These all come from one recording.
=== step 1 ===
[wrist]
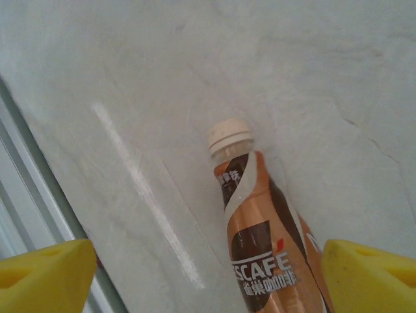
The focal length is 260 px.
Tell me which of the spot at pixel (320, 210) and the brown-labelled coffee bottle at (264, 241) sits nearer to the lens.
The brown-labelled coffee bottle at (264, 241)

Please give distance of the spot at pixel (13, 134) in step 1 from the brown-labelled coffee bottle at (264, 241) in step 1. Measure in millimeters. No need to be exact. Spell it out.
Two hundred forty-one millimetres

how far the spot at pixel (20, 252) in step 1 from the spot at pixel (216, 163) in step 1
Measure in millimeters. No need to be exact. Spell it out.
Two hundred millimetres

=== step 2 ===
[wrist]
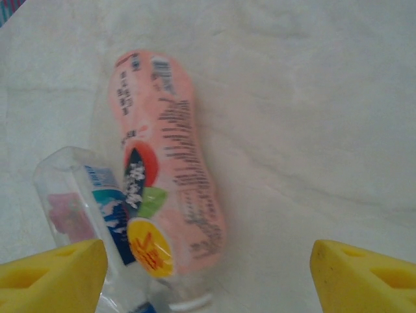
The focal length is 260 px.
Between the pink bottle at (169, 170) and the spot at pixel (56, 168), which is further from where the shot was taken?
The spot at pixel (56, 168)

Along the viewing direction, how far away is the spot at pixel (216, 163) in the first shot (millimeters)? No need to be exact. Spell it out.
Two hundred seven millimetres

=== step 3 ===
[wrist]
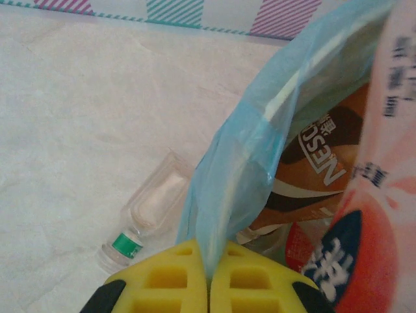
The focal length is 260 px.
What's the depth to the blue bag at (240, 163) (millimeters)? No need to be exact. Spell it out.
Seventy-five millimetres

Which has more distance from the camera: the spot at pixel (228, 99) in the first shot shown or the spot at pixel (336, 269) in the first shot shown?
The spot at pixel (228, 99) in the first shot shown

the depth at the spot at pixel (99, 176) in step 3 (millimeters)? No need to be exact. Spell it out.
Three hundred fifty-six millimetres

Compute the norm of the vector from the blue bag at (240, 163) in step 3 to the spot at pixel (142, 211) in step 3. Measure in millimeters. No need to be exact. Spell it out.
Three hundred three millimetres

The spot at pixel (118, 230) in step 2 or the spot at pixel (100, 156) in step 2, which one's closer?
The spot at pixel (118, 230) in step 2

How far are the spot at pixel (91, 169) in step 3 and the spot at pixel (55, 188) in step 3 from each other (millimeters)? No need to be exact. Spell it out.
Fifty-three millimetres

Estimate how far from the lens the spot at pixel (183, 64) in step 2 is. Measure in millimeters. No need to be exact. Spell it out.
Two hundred fifty-seven millimetres

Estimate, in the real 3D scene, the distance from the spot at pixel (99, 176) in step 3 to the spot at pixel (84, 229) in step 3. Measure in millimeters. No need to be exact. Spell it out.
Seventy-two millimetres

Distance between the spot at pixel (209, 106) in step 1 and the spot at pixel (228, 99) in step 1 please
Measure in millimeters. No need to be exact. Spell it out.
Seventeen millimetres

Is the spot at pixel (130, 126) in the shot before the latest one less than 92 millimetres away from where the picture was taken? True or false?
False

